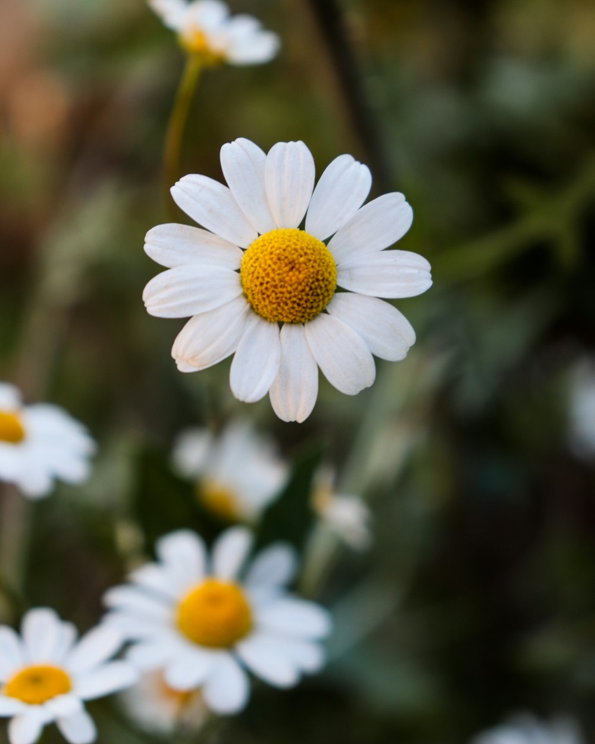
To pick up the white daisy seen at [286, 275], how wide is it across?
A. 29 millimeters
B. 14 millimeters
A

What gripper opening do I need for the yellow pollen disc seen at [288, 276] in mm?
10 millimeters.

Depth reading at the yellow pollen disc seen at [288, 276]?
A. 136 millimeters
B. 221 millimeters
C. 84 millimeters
A

